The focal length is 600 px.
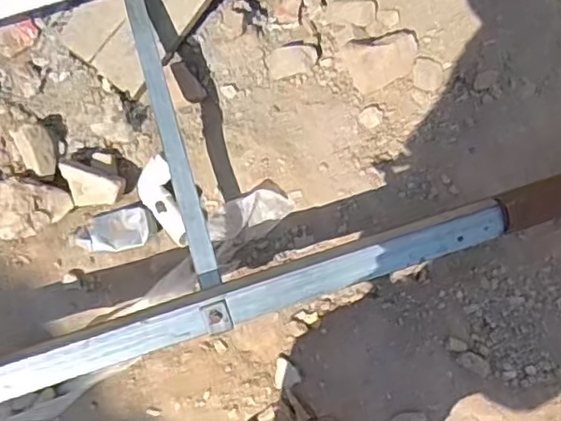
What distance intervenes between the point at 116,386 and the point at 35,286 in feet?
0.883

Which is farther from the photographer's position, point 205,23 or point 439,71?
point 205,23

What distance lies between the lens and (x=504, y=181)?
1206 mm

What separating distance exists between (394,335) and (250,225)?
0.351 m

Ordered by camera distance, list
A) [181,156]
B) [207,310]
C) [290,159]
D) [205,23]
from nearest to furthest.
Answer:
[207,310], [181,156], [290,159], [205,23]

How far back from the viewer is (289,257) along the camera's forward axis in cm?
119.1

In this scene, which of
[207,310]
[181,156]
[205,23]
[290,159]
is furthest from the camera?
[205,23]

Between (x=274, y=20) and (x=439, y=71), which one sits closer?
(x=439, y=71)

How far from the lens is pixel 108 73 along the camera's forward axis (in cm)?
132.6

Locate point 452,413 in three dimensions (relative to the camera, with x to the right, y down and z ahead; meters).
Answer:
(0.319, 0.377, 1.118)

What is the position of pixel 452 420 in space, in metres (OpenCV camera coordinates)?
(0.318, 0.389, 1.115)

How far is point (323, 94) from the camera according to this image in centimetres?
133.7

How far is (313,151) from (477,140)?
333 mm

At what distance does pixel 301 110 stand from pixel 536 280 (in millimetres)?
595

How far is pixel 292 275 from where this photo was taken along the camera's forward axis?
0.970 m

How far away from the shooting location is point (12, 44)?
1333mm

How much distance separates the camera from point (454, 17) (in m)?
1.314

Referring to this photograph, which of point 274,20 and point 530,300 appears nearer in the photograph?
point 530,300

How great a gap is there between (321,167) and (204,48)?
412 millimetres

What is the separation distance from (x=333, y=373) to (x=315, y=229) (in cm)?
27.9

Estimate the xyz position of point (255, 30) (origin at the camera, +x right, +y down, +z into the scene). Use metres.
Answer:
(-0.058, -0.424, 1.420)

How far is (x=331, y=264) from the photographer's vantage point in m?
0.969

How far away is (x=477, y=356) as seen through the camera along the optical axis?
113.7cm
